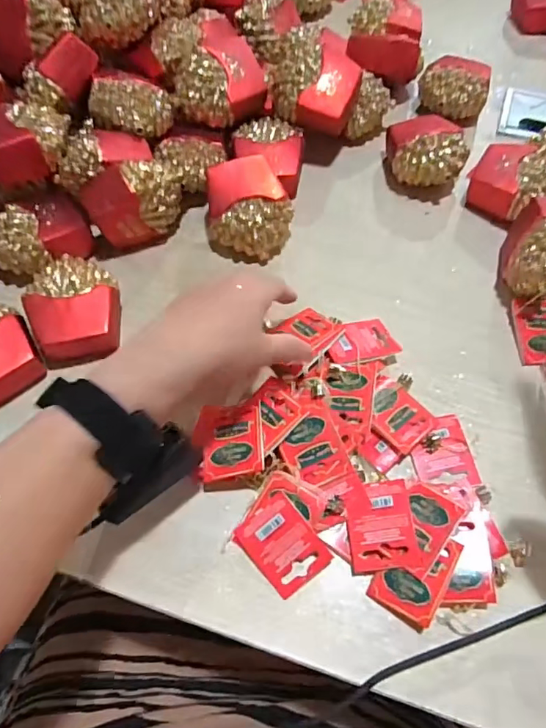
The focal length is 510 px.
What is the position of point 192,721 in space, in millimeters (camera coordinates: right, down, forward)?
(-70, 311, 429)

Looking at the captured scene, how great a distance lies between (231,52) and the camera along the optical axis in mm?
492

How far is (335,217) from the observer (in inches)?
19.75

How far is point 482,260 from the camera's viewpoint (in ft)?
1.557

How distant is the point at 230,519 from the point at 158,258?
25.9cm

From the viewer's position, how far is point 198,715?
1.423 feet

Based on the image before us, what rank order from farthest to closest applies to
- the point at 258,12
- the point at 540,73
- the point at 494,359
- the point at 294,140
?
the point at 540,73 → the point at 258,12 → the point at 294,140 → the point at 494,359

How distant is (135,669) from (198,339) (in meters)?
0.337

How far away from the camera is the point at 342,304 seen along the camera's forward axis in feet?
1.494

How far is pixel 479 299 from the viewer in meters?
0.453

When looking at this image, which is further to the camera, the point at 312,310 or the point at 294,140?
the point at 294,140

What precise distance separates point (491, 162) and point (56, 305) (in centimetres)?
41.7

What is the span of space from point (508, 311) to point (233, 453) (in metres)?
0.272

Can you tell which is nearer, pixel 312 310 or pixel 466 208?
pixel 312 310

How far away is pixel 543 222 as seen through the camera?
401 mm

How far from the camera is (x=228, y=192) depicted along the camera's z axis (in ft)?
1.487

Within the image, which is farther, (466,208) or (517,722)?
(466,208)

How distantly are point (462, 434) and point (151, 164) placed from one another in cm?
34.3

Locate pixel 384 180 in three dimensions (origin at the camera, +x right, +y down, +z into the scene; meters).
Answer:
(0.117, -0.190, 0.528)

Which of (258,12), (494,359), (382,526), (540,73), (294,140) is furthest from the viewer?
(540,73)

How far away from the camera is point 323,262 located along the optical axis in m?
0.475

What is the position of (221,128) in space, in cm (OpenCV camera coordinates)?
(-4.8, -22.9, 50.7)

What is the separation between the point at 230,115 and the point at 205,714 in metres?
0.551
